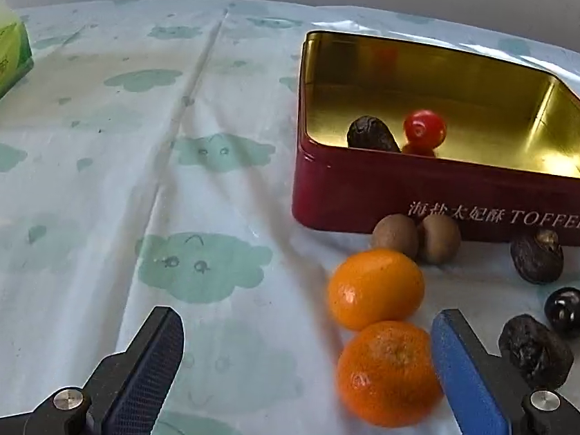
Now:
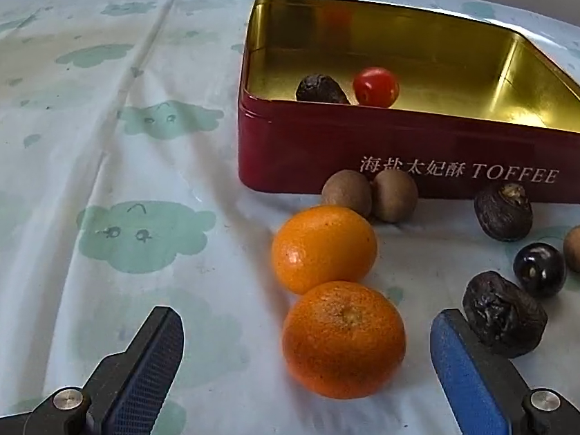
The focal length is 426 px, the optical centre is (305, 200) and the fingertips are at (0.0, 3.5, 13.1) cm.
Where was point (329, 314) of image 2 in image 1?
[384, 352]
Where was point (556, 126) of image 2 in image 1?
out of view
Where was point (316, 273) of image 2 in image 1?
[371, 313]
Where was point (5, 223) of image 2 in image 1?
[60, 246]
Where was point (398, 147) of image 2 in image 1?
[444, 194]
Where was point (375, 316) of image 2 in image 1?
[424, 354]
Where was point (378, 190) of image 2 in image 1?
[425, 234]
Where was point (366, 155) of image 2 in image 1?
[415, 200]
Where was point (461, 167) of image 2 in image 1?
[501, 213]
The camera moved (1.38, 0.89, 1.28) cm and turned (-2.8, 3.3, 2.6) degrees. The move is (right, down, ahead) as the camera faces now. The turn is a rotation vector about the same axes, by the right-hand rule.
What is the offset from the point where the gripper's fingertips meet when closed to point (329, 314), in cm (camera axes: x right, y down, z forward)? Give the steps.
Same point in image 1: (384, 352)
Lens distortion: too large to triangulate
Depth by eye ≈ 13.1 cm
Right of the camera = (x - centre x) * depth / focal length = (329 - 305) * 13.1 / 426 = 0.7 cm
Down from the camera = (y - centre y) * depth / focal length = (314 - 200) * 13.1 / 426 = 3.5 cm
From the fingertips = (right, down, depth) - fingertips = (0.7, 3.5, 13.1) - (0.0, 3.5, 13.1) = (0.7, 0.0, 0.0) cm
Between the fingers? yes
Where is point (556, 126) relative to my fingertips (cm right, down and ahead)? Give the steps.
Same point in image 1: out of view, so can't triangulate
Depth by eye ≈ 28.7 cm
Right of the camera ≈ 19.6 cm
Down from the camera ≈ -5.8 cm
From the fingertips = (right, down, depth) - fingertips = (19.6, -5.8, 28.7) - (0.0, 3.5, 13.1) = (19.6, -9.3, 15.6) cm
Between the fingers? no
